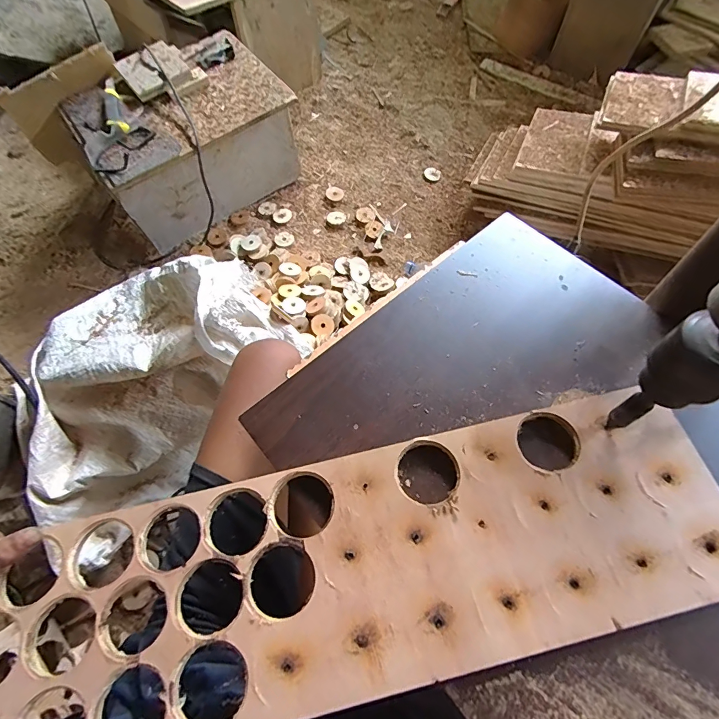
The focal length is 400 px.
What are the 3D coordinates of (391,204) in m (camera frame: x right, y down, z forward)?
(0.095, -0.454, 1.166)

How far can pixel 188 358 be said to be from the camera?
2.430 ft

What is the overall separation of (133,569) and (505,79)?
1.749m

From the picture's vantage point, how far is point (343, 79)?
1.468 metres

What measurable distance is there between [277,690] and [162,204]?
3.438ft

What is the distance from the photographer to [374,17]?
1651mm

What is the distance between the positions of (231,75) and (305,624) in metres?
1.177

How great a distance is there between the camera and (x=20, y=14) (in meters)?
1.721

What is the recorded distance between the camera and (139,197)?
934 mm

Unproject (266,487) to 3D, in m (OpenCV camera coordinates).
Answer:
(-0.086, 0.117, 0.365)

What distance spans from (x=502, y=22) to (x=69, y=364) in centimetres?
183.3

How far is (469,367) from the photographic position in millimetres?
429

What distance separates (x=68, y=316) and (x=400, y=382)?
2.461 ft

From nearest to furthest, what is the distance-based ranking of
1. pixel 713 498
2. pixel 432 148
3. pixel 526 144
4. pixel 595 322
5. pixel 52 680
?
1. pixel 52 680
2. pixel 713 498
3. pixel 595 322
4. pixel 526 144
5. pixel 432 148

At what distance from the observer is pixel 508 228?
0.526m

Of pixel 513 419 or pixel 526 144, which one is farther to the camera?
pixel 526 144

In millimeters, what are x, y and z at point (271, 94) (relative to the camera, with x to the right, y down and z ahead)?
(-211, -632, 945)

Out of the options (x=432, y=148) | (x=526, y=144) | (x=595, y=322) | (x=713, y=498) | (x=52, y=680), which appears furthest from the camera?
(x=432, y=148)

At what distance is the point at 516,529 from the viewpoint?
1.124ft

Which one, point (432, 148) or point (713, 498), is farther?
point (432, 148)

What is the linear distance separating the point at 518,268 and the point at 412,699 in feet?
1.615

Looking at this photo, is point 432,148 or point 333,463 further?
point 432,148

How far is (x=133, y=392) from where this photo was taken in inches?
31.12
